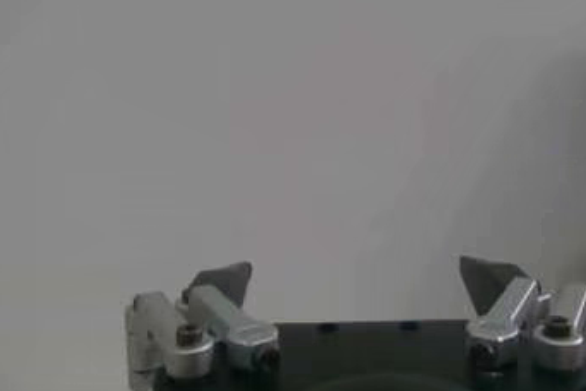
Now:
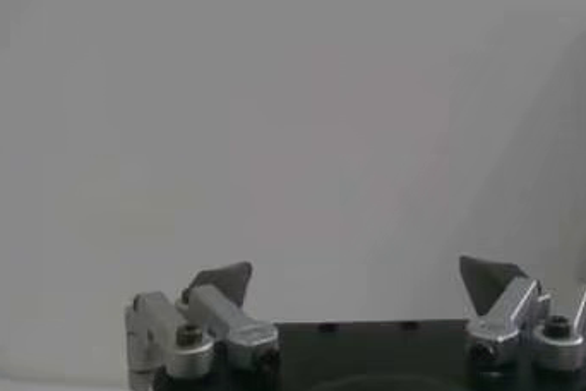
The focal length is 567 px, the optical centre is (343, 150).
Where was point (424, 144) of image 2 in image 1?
[404, 173]
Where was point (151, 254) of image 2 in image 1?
[146, 289]
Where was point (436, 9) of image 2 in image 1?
[410, 44]
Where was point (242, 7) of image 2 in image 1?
[225, 51]
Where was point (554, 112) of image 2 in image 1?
[529, 136]
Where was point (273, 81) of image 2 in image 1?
[257, 119]
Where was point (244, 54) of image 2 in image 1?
[228, 94]
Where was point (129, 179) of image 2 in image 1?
[123, 217]
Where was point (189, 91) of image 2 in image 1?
[177, 132]
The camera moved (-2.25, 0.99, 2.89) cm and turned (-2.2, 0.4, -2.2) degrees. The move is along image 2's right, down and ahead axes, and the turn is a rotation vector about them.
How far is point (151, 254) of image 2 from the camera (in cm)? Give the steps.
Same point in image 1: (146, 289)
Lens distortion: small
Corrected for the turn = (146, 289) rotated by (2.2, -0.4, 2.2) degrees = (138, 259)
Shift in x = 138 − 151 = -13 px
Pixels from centre = 138 − 343 = -205 px
Depth = (focal length × move right − pixels from centre × move ahead) ÷ shift = (567 × (-2.25) − (-205) × 2.89) ÷ (-13) = (-1275.75 − (-592.45)) ÷ (-13) = -683.3 ÷ (-13) = 52.6 cm
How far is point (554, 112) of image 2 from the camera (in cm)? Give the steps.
Same point in image 1: (529, 136)
Lens distortion: small
Corrected for the turn = (529, 136) rotated by (2.2, -0.4, 2.2) degrees = (526, 121)
Shift in x = 526 − 554 = -28 px
Pixels from centre = 526 − 343 = 183 px
Depth = (focal length × move right − pixels from centre × move ahead) ÷ shift = (567 × (-2.25) − 183 × 2.89) ÷ (-28) = (-1275.75 − 528.87) ÷ (-28) = -1804.62 ÷ (-28) = 64.5 cm
